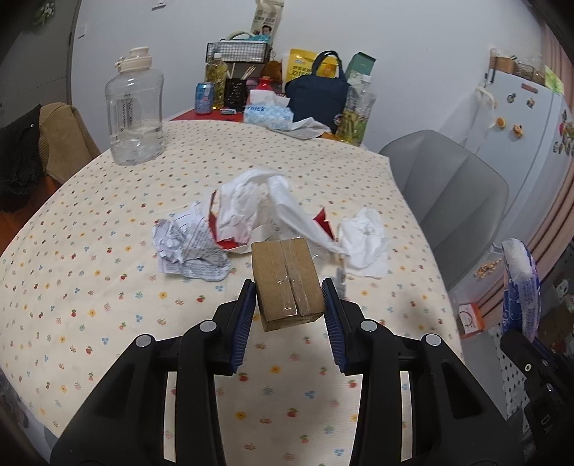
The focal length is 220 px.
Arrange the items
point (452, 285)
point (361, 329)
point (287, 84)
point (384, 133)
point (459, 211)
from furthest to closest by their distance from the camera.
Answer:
point (384, 133), point (287, 84), point (459, 211), point (452, 285), point (361, 329)

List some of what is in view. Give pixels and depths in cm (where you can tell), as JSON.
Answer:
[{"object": "white plastic bag", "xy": [251, 204], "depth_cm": 21.9}, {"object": "red-and-white carton", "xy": [230, 242], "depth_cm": 20.7}, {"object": "tissue box", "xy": [267, 113], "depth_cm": 54.7}, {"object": "flowered tablecloth", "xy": [89, 269]}, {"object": "navy bag", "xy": [318, 97], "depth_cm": 60.2}, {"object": "large clear water jug", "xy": [136, 111]}]

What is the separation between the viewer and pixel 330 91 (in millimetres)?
585

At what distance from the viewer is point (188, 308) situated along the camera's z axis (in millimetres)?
173

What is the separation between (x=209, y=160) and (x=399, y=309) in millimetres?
383

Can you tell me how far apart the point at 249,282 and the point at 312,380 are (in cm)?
10.5

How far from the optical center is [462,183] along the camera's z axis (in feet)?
1.641

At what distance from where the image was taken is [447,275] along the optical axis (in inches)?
18.53

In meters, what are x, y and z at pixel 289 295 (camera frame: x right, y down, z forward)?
(0.001, 0.030, 0.104)

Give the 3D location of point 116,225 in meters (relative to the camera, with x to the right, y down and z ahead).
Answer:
(-0.218, -0.009, 0.220)

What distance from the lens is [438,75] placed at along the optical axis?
0.694m

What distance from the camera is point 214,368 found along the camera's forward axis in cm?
6.5

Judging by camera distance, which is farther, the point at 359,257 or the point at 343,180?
the point at 343,180

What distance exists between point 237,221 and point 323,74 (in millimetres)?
766

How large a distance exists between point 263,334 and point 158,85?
0.427 metres

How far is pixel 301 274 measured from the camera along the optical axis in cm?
11.2

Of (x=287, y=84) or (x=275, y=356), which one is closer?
(x=275, y=356)

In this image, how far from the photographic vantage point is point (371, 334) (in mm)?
72
